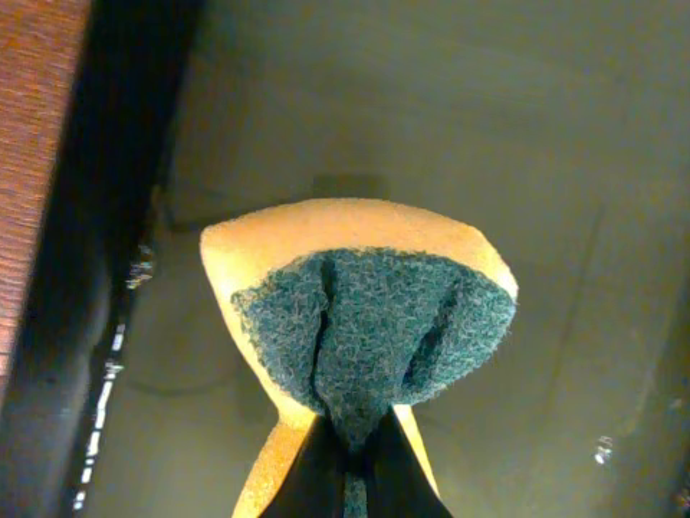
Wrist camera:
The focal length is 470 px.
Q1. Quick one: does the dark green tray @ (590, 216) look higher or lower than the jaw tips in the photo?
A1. In the photo, the dark green tray @ (590, 216) appears higher than the jaw tips.

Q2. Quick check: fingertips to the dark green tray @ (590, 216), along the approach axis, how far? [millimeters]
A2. 56 millimeters ahead.

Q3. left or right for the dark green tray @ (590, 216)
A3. Pretty sure it's right.

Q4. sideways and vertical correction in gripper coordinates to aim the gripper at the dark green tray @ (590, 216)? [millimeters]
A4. You'd move 67 millimeters right and 24 millimeters up.

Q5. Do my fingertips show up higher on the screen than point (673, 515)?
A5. Yes.

